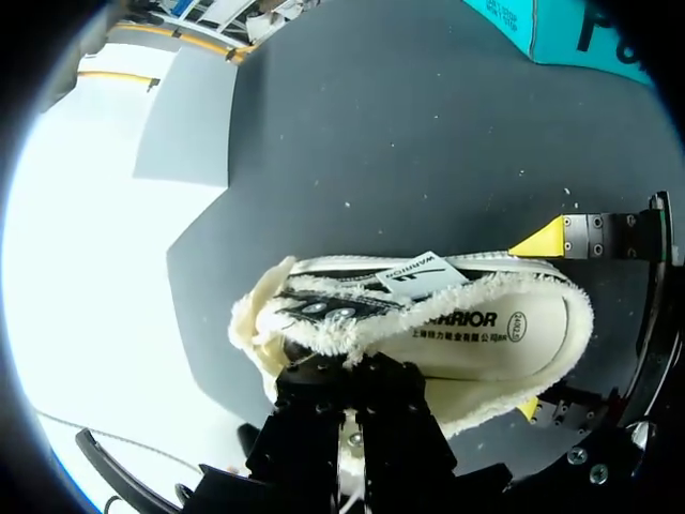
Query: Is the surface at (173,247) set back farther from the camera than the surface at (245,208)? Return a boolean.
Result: true
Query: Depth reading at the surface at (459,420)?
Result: 7.9cm
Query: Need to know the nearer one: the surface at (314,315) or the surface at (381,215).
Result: the surface at (314,315)
